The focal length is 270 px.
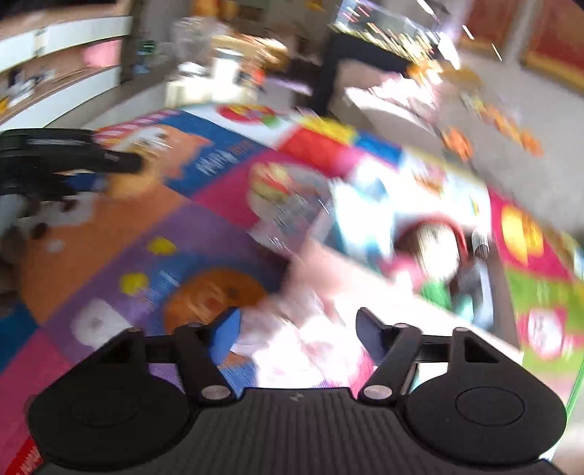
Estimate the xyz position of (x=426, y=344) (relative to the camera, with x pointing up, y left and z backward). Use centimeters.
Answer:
(-3.7, -4.7, -8.2)

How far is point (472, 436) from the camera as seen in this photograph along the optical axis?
3.5 centimetres

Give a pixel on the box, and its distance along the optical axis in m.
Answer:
(433,249), 0.230 m

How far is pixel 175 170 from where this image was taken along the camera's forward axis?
0.30 metres

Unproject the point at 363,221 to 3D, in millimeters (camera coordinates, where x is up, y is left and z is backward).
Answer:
(13, -57, -216)

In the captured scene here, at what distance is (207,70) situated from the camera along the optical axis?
69.8cm

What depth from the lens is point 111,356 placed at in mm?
62

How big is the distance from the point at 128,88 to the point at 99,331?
8.970ft

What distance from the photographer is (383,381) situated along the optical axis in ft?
0.19

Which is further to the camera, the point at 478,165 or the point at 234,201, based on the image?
the point at 478,165

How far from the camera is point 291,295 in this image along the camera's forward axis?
0.19m

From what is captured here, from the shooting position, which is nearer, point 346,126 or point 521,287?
point 521,287

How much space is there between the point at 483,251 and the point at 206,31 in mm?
1050

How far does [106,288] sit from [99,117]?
0.74 m

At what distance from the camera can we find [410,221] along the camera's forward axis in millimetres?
261

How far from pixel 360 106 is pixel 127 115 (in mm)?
1215

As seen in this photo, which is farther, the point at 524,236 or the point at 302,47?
the point at 302,47

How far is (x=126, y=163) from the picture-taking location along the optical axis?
18.0 cm
